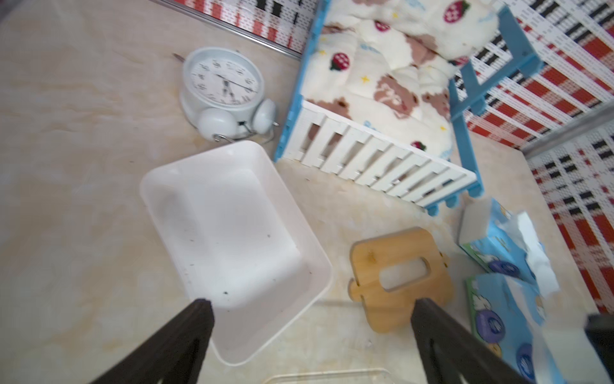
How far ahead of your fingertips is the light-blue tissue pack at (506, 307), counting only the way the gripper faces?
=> 14.5 cm along the approach axis.
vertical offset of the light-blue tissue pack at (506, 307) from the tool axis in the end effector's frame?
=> Go 19.7 cm down.
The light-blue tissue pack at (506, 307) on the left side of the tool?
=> No.
